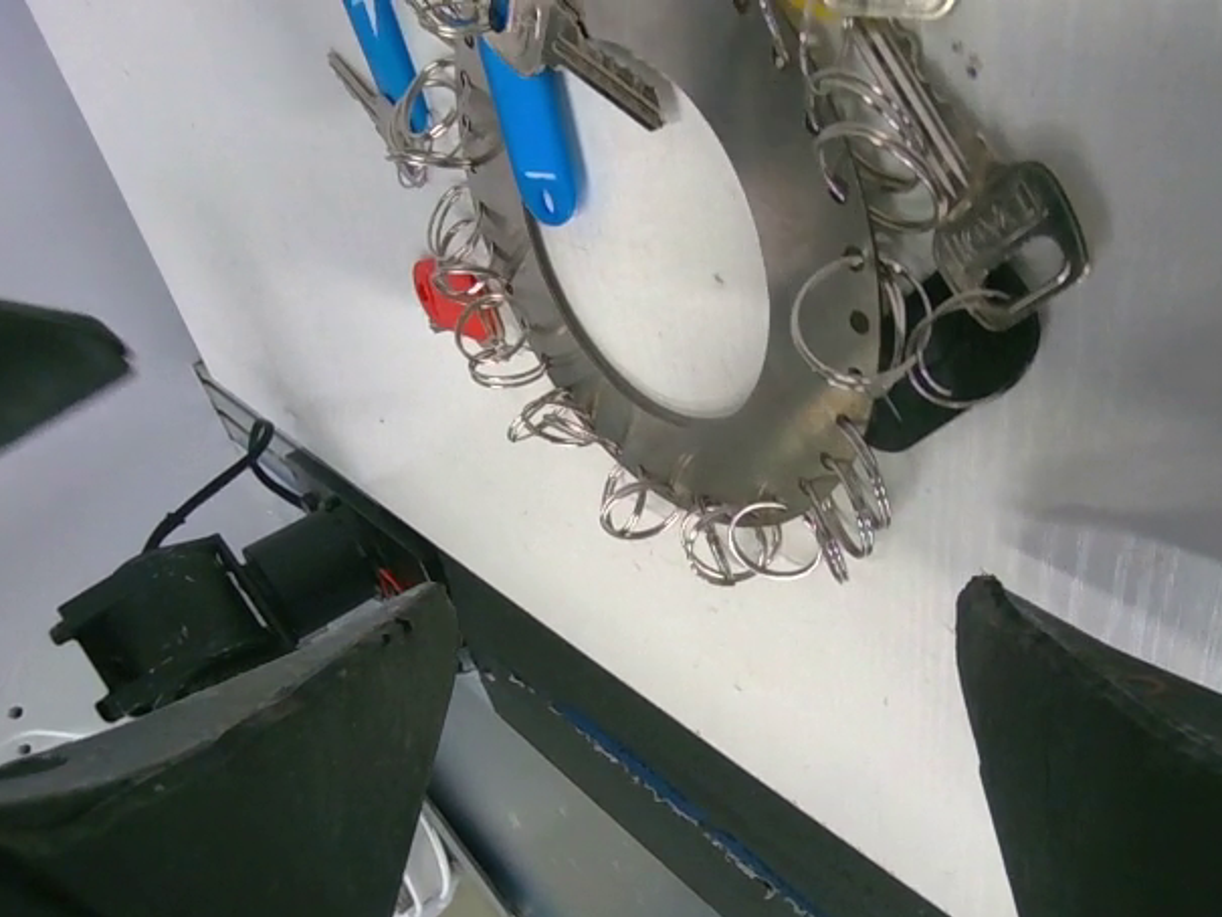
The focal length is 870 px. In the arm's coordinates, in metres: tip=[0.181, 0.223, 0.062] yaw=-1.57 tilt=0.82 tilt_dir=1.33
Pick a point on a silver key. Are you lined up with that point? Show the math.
Silver key: at (530, 49)
Going straight down, the gripper lands at: (868, 480)
Gap right in the image: about -0.097 m
Gap up in the image: about 0.063 m
Image right, in the arm's axes = (cos(yaw), sin(yaw)) = (cos(-1.57), sin(-1.57)) = (0.001, -1.000)
Image up, in the arm's axes = (-sin(yaw), cos(yaw)) = (1.000, 0.001)
Move = gap right * image right + gap up * image up = -0.097 * (0.001, -1.000) + 0.063 * (1.000, 0.001) = (0.063, 0.097) m
Target = tip + move = (0.181, 0.223) + (0.063, 0.097) = (0.244, 0.320) m
Length of the move = sqrt(0.063^2 + 0.097^2) = 0.116 m
Lined up (within 0.02 m)? 0.116 >= 0.02, so no
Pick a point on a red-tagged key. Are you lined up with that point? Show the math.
Red-tagged key: at (441, 303)
Going straight down, the gripper lands at: (868, 480)
Gap right in the image: about -0.169 m
Gap up in the image: about -0.025 m, ignoring height (the point only appears above the landing spot because of the viewpoint)
Image right, in the arm's axes = (cos(yaw), sin(yaw)) = (cos(-1.57), sin(-1.57)) = (0.001, -1.000)
Image up, in the arm's axes = (-sin(yaw), cos(yaw)) = (1.000, 0.001)
Move = gap right * image right + gap up * image up = -0.169 * (0.001, -1.000) + (-0.025) * (1.000, 0.001) = (-0.025, 0.169) m
Target = tip + move = (0.181, 0.223) + (-0.025, 0.169) = (0.156, 0.392) m
Length of the move = sqrt((-0.025)^2 + 0.169^2) = 0.171 m
Lined up (within 0.02 m)? 0.171 >= 0.02, so no
